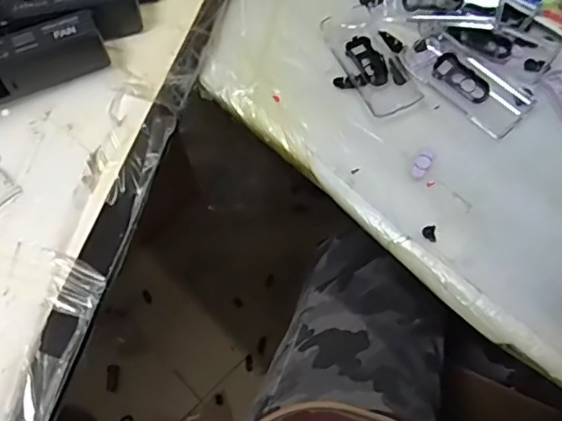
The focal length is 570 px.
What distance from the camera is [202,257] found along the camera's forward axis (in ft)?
4.046

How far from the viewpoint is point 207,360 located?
115.9 centimetres

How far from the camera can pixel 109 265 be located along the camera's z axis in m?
0.414

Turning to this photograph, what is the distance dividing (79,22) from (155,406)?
86.7 centimetres

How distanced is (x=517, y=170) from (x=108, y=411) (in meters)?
0.961

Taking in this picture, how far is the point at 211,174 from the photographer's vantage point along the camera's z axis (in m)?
1.250

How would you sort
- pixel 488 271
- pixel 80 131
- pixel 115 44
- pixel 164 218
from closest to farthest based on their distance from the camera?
1. pixel 488 271
2. pixel 80 131
3. pixel 115 44
4. pixel 164 218

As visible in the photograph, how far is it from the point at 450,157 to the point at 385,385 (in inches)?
8.67

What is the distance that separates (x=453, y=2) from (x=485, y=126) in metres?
0.117

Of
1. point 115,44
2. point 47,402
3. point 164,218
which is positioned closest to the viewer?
point 47,402

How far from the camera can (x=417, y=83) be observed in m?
0.484

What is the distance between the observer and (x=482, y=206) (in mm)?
431

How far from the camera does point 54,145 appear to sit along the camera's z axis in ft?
1.494

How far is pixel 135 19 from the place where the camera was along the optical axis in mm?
498

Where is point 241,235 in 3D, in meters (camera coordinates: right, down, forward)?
(-0.085, 0.055, 1.234)

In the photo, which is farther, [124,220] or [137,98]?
[137,98]

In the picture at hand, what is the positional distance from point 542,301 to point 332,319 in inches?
8.49

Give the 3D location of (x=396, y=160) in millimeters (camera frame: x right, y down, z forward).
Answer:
(91, -39, 455)

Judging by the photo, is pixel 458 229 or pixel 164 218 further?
pixel 164 218

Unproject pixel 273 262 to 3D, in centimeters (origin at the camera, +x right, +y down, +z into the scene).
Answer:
(-1.7, 10.9, 119.8)

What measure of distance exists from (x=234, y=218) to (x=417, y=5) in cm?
79.2

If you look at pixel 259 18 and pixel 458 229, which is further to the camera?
pixel 259 18

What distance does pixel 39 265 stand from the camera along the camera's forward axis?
1.352ft
